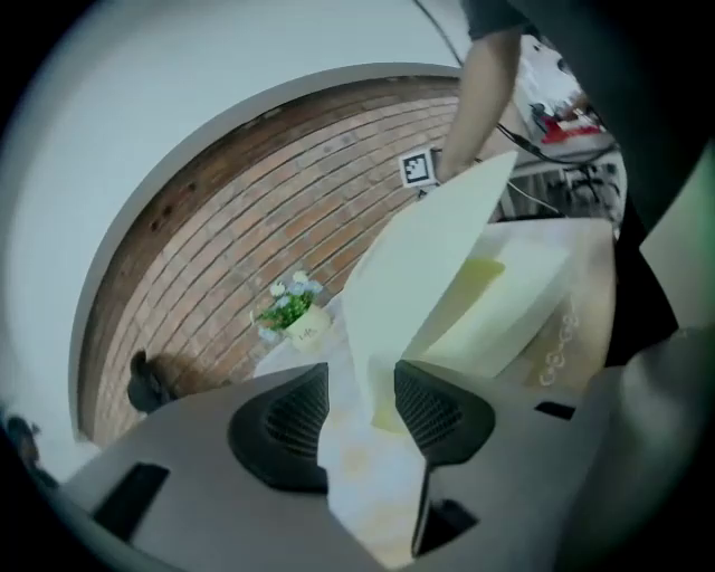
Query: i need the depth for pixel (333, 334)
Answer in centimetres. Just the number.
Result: 40.1
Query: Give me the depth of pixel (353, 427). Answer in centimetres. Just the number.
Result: 18.0
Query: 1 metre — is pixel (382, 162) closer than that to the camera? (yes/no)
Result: Yes.
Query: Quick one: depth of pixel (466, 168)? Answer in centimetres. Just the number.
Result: 24.2
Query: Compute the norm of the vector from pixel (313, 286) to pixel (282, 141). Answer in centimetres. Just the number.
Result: 52.0
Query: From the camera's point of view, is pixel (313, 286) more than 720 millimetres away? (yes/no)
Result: No.
